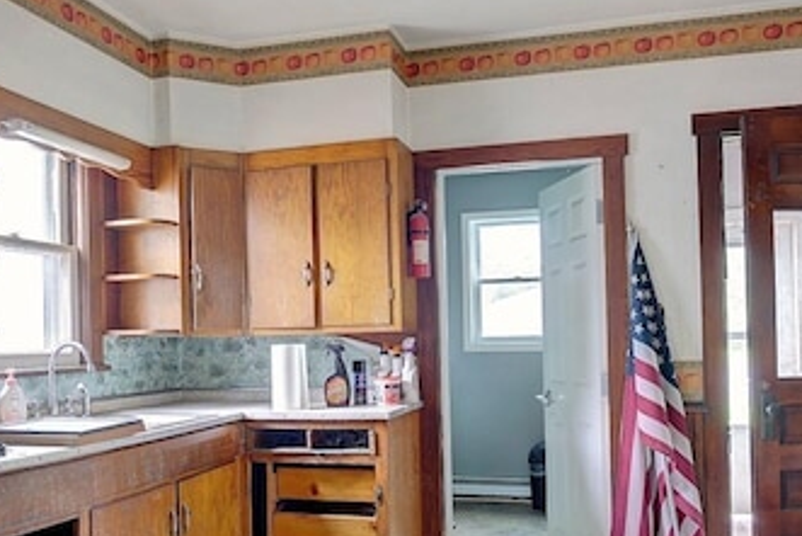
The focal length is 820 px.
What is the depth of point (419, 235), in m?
3.859
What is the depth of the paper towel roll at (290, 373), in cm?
370.7
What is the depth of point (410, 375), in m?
3.941
